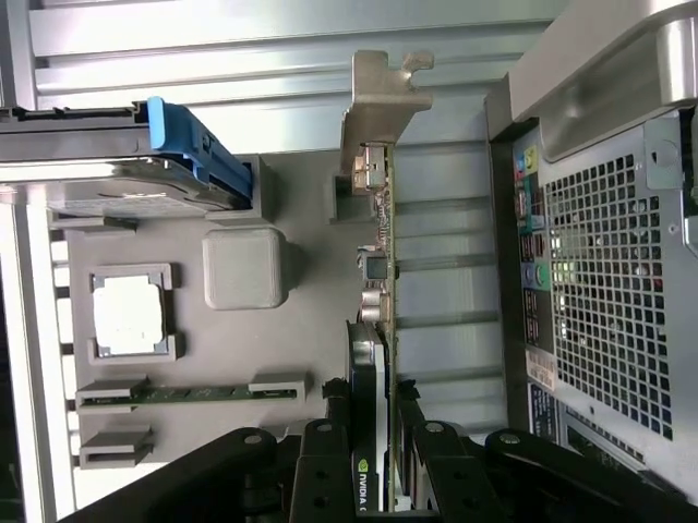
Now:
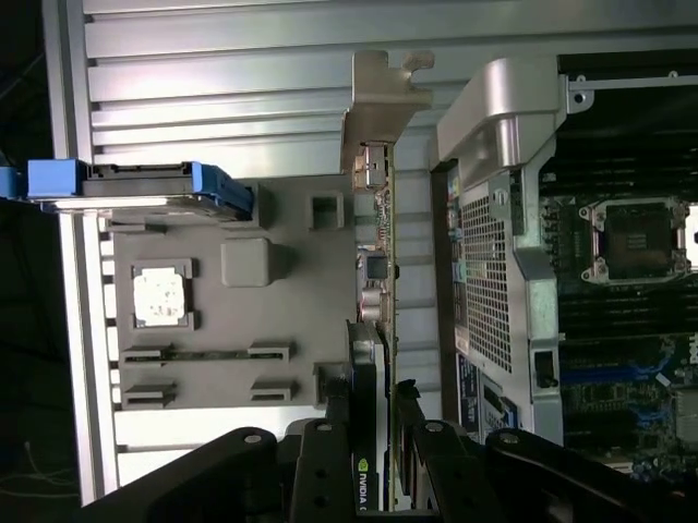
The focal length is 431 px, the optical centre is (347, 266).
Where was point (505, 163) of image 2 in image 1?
[675, 97]
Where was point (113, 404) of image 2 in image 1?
[72, 457]
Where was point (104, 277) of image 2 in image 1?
[56, 289]
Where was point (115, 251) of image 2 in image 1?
[69, 254]
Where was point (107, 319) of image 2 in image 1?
[62, 345]
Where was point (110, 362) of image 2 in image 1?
[67, 401]
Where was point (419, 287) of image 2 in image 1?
[474, 295]
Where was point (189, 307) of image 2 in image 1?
[169, 329]
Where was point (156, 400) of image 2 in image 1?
[126, 456]
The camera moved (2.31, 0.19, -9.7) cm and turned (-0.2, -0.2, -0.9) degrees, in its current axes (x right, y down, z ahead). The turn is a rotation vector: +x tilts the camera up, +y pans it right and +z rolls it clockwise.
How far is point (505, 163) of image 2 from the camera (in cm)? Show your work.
Same point in image 1: (675, 97)
Lens distortion: small
With the camera's turn undone = (675, 97) rotated by (0.2, 0.2, 0.9) degrees = (680, 100)
Parallax in x = 680 − 505 = 175 px
Pixels from centre = 680 − 347 = 333 px
Depth = (focal length × move right − pixels from centre × move ahead) / parallax = (431 × 2.31 − 333 × (-9.7)) / 175 = (995.61 − (-3230.1)) / 175 = 4225.71 / 175 = 24.1 cm
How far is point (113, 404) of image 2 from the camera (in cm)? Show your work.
Same point in image 1: (72, 457)
Lens distortion: small
With the camera's turn undone = (72, 457) rotated by (0.2, 0.2, 0.9) degrees = (72, 450)
Parallax in y = 450 − 404 = 46 px
Pixels from centre = 450 − 266 = 184 px
Depth = (focal length × move down − pixels from centre × move ahead) / parallax = (431 × 0.19 − 184 × (-9.7)) / 46 = (81.89 − (-1784.8)) / 46 = 1866.69 / 46 = 40.6 cm
